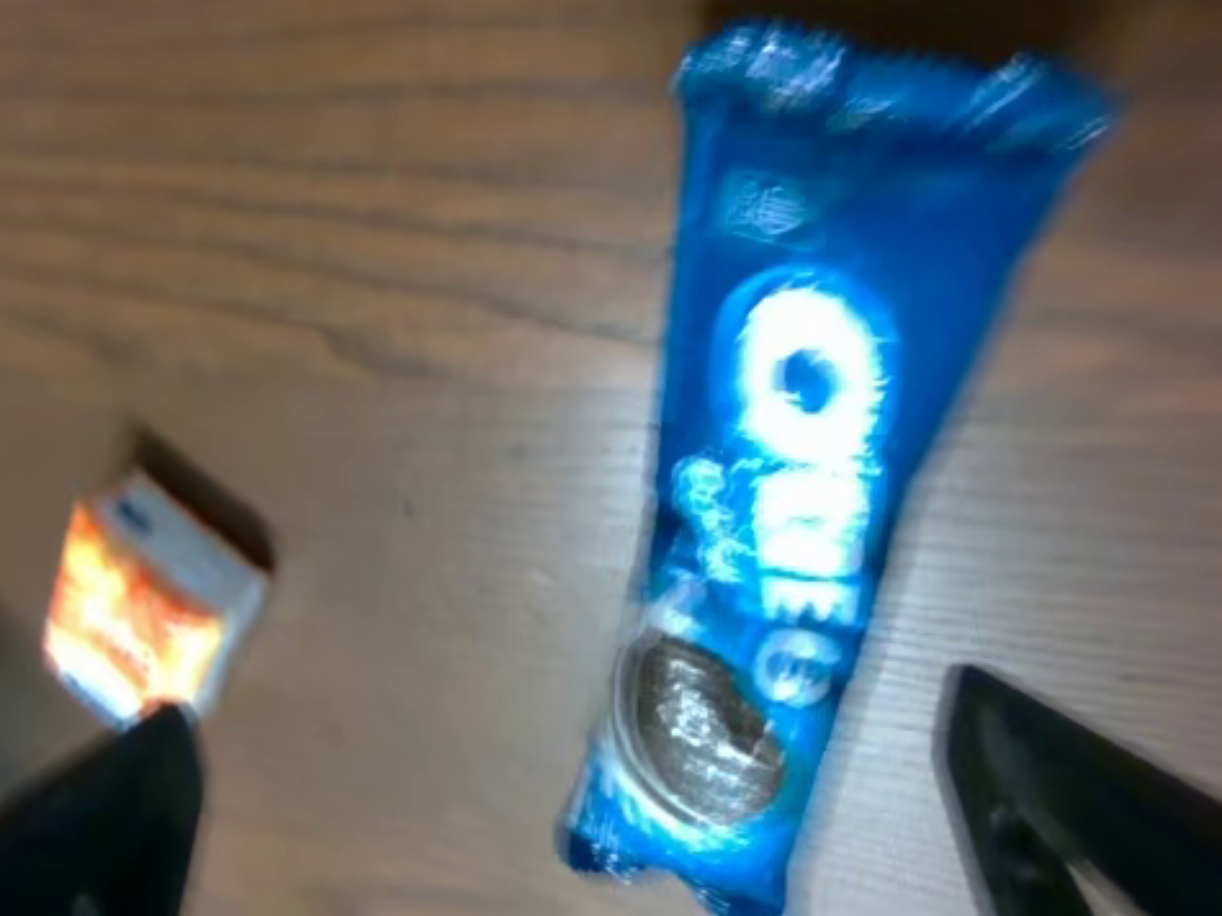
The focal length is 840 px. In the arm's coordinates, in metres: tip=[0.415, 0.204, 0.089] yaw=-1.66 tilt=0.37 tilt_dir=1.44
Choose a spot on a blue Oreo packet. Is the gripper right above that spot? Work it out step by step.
Blue Oreo packet: at (875, 165)
Spot straight below the gripper: (695, 487)
Error right in the picture ~ 0.024 m
Error up in the picture ~ 0.058 m
Picture right, in the arm's axes = (cos(yaw), sin(yaw)) = (cos(-1.66), sin(-1.66)) = (-0.089, -0.996)
Picture up, in the arm's axes = (-sin(yaw), cos(yaw)) = (0.996, -0.089)
Move = error right * picture right + error up * picture up = 0.024 * (-0.089, -0.996) + 0.058 * (0.996, -0.089) = (0.056, -0.029) m
New position = tip + move = (0.415, 0.204) + (0.056, -0.029) = (0.471, 0.175) m
Length of the move = sqrt(0.056**2 + (-0.029)**2) = 0.063 m
Lined up (within 0.02 m)? 0.063 >= 0.02, so no
